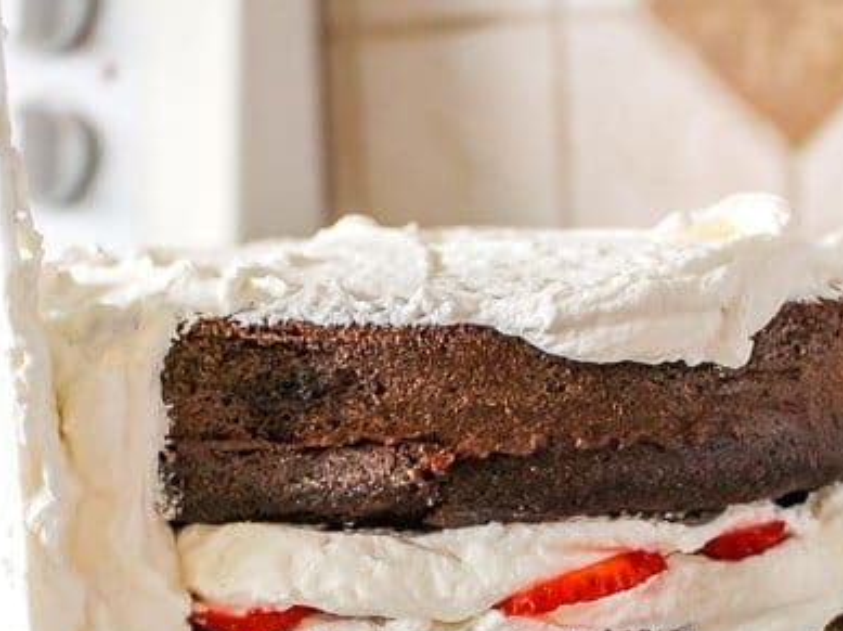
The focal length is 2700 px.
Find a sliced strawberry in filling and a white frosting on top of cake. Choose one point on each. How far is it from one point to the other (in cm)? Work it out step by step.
Sliced strawberry in filling: pixel (586, 584), depth ≈ 60.3 cm
White frosting on top of cake: pixel (514, 278), depth ≈ 61.5 cm
Gap in the image plane ≈ 7.1 cm
Depth gap = 61.5 − 60.3 = 1.2 cm
Total distance = √(gap in the image plane² + depth gap²) = √(7.1² + 1.2²) = 7.2 cm
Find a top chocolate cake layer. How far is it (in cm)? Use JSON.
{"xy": [534, 421], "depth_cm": 59.9}
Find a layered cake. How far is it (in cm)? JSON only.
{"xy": [451, 528], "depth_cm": 60.2}
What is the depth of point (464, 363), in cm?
59.6
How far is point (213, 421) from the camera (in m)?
0.606
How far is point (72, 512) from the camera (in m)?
0.590
